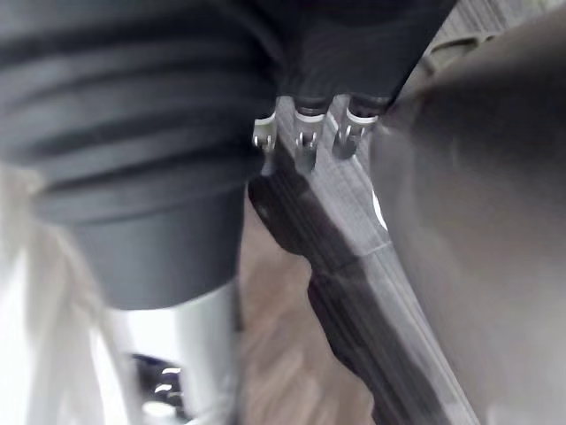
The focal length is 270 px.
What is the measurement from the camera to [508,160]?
0.068 m

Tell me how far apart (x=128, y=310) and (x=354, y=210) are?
1.930 ft

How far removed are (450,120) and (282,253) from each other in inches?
16.38

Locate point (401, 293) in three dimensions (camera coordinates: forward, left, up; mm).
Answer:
(609, -288, -163)

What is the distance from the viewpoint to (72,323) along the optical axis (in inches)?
7.56

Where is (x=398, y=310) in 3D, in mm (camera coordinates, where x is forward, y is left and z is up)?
(621, -286, -205)

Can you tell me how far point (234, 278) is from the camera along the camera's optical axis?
7.6cm

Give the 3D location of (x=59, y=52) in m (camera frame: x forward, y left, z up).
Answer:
(0.038, 0.031, 0.024)

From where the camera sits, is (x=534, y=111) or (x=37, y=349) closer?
(x=534, y=111)

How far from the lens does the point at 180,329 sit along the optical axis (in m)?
0.069

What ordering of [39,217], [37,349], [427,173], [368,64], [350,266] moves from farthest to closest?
[350,266]
[37,349]
[427,173]
[368,64]
[39,217]

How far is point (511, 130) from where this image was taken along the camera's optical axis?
0.228ft

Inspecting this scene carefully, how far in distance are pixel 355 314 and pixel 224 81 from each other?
70.0 cm

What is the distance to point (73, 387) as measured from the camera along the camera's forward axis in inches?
7.08

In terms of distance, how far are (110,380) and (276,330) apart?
225mm

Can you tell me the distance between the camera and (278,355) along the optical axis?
358 millimetres

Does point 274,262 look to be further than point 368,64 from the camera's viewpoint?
Yes

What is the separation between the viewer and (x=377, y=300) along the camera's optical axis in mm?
636

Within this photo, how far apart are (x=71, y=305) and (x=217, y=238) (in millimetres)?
198

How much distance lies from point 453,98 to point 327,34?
55mm

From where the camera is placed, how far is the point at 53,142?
4.6 centimetres

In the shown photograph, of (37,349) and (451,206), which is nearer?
(451,206)

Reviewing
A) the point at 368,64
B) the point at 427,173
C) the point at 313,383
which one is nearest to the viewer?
the point at 368,64
